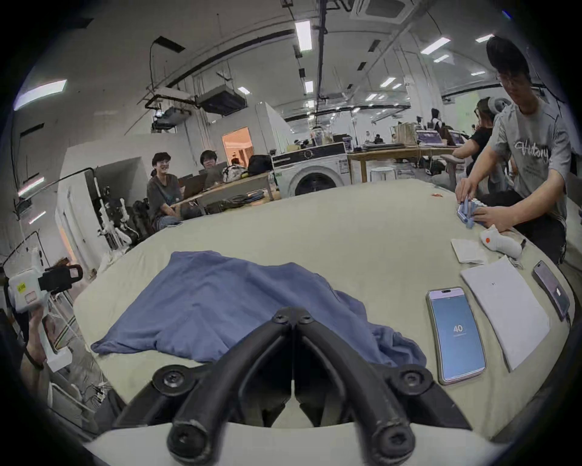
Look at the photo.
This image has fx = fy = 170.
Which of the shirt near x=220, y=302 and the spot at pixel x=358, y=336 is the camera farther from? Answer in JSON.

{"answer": "shirt near x=220, y=302"}

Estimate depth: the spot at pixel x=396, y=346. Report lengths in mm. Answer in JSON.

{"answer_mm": 152}

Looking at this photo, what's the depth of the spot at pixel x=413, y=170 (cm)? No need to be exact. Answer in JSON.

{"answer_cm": 375}

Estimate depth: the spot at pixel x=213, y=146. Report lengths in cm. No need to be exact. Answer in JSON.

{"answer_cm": 562}

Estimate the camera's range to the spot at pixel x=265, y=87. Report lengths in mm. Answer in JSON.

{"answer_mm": 5771}

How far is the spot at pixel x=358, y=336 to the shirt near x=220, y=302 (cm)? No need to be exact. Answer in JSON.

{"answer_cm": 26}

